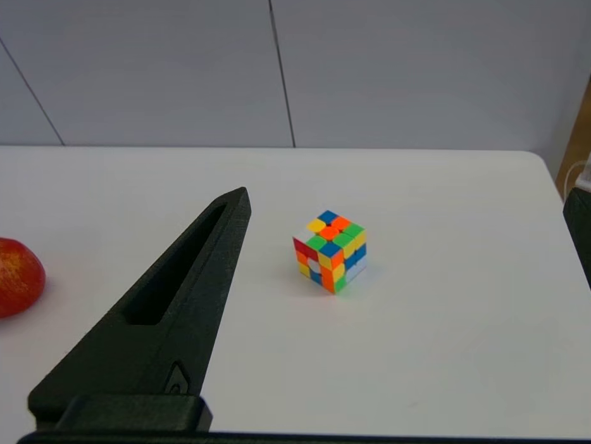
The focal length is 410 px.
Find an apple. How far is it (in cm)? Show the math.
Location: (0, 278)
Edge pixels: (4, 237), (4, 318)
Span in pixels = 318 - 237 = 81 px
Actual span ≈ 8.3 cm
Distance from the camera = focal length · actual span / span in pixels = 410 · 8.3 / 81 = 42.0 cm
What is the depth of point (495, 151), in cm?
57.6
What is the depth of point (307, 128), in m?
0.57
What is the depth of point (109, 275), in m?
0.46
